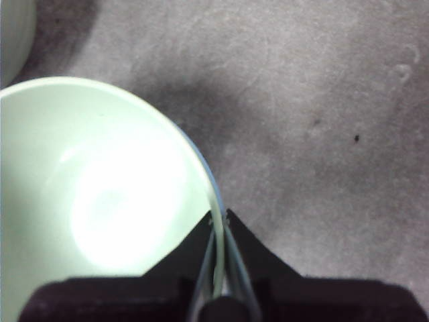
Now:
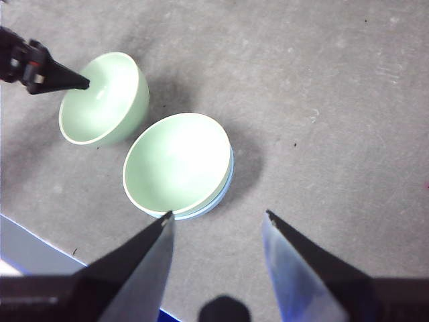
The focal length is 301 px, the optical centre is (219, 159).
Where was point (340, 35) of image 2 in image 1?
out of view
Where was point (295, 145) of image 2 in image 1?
[356, 139]
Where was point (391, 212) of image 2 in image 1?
out of view
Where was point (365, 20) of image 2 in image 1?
out of view
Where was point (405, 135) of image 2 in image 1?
out of view
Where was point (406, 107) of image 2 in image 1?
out of view
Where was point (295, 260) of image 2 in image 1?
on the gripper
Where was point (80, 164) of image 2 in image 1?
out of view
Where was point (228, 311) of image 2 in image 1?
out of view
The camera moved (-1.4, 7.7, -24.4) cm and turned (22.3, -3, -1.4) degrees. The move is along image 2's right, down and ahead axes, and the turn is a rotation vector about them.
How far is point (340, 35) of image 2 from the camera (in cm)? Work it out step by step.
Match in image 1: out of view, so can't triangulate
Depth by eye ≈ 46.8 cm
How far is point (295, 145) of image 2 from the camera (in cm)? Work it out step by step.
Match in image 1: (356, 139)
Lens distortion: small
Corrected for the turn = (356, 139) rotated by (-22.3, 3, 1.4) degrees = (383, 265)
Disparity in y = 265 - 145 = 120 px
Pixels from centre = 265 - 159 = 106 px
Depth = (focal length × move down - pixels from centre × move ahead) / disparity = (301 × 7.7 - 106 × (-24.4)) / 120 = (2317.7 - (-2586.4)) / 120 = 4904.1 / 120 = 40.9 cm
